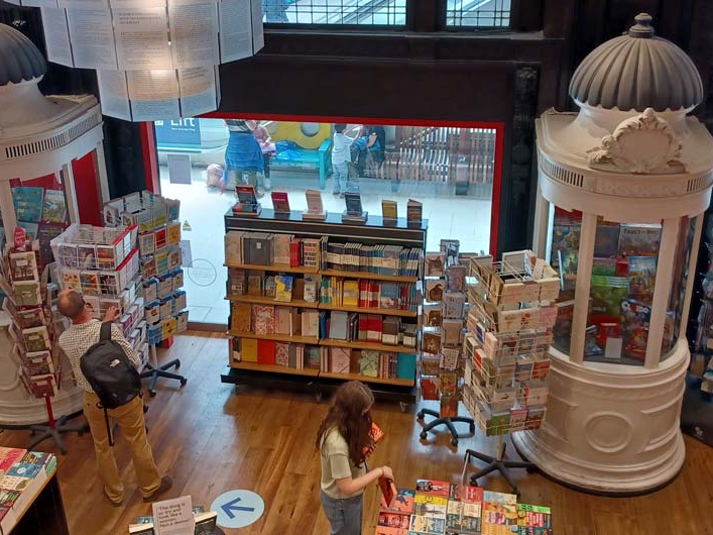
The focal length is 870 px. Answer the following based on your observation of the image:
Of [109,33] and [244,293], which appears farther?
[244,293]

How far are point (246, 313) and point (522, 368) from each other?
250 cm

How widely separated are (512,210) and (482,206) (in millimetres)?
486

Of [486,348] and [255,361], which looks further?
[255,361]

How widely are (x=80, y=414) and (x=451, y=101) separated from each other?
3994mm

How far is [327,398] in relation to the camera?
7470 mm

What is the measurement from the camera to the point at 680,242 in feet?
20.1

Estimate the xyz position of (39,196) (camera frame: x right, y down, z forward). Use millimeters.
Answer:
(-2617, -588, 7188)

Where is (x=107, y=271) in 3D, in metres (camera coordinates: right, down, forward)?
(-1.85, 0.03, 6.48)

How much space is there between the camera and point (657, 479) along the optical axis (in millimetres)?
6452

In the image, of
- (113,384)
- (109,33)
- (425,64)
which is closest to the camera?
(109,33)

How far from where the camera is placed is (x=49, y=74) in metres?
7.45

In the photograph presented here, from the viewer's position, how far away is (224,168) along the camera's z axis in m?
8.05

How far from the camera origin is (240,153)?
7886 millimetres

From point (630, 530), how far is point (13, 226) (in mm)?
4999

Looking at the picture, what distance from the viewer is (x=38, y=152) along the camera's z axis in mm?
6504

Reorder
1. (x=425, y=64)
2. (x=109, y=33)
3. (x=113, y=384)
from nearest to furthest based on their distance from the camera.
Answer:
(x=109, y=33)
(x=113, y=384)
(x=425, y=64)

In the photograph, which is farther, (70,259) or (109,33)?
(70,259)

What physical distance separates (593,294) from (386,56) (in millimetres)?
2444

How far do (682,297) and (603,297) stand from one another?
2.09 feet

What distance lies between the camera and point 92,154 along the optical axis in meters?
7.56

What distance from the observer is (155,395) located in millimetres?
7531

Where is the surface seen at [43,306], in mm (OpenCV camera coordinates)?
(-2329, 289, 6478)
